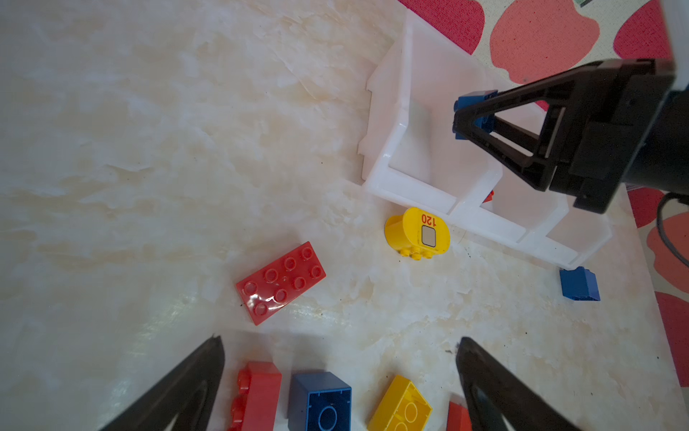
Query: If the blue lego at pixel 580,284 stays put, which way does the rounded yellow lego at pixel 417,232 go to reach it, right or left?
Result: Right.
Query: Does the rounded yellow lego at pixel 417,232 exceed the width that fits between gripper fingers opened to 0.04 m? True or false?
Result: True.
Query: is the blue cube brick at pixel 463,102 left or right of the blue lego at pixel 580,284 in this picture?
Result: Left.
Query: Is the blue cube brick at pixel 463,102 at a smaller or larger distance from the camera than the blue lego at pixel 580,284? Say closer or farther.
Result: Closer.
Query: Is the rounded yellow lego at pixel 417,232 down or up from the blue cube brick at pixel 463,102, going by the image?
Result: Down.
